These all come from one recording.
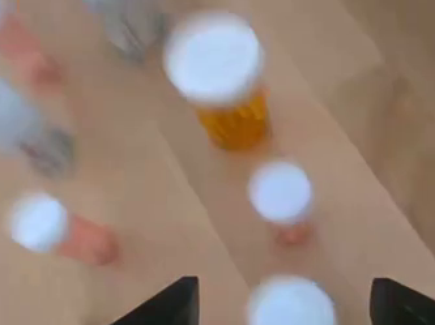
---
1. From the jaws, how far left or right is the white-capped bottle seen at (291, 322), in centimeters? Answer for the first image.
Right: 0.7 cm.
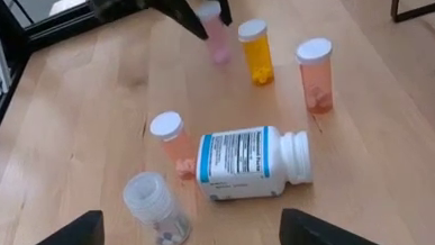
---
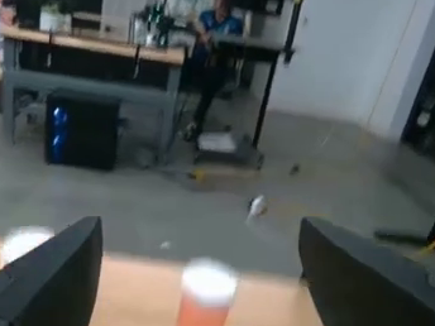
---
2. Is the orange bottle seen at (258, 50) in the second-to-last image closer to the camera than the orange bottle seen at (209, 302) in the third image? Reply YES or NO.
NO.
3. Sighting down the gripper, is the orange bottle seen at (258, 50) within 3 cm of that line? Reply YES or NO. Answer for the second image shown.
NO.
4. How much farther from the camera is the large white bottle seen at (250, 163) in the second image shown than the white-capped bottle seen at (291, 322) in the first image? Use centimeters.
10.5 cm.
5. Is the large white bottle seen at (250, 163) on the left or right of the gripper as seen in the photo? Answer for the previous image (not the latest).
Right.
